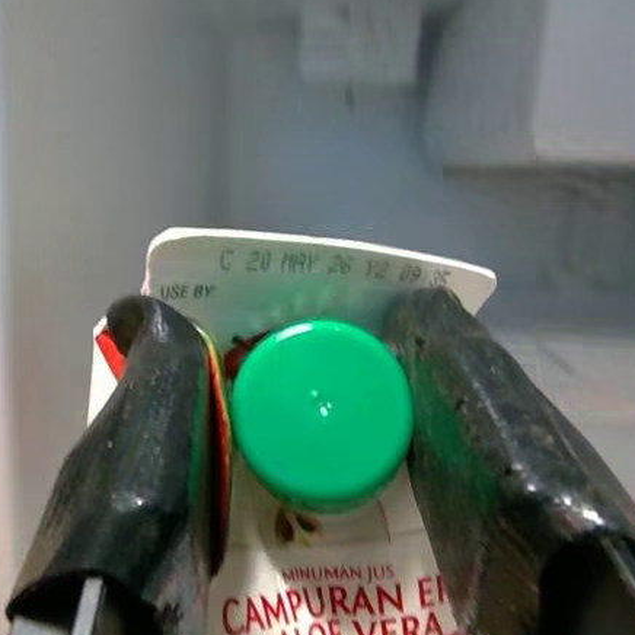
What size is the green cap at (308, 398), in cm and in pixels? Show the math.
Real size ≈ 2.6 cm
Endpoints: (257, 347), (390, 480)
Apparent size = √((390 − 257)² + (480 − 347)²) = 188 px
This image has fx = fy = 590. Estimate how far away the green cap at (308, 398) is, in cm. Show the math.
Distance = focal length × real size / apparent size = 590 × 2.6 / 188 = 8.2 cm
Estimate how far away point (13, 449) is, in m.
0.17
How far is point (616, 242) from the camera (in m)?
0.44
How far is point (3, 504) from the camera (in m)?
0.17
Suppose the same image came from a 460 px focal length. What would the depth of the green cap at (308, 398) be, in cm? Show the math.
Distance = focal length × real size / apparent size = 460 × 2.6 / 188 = 6.4 cm
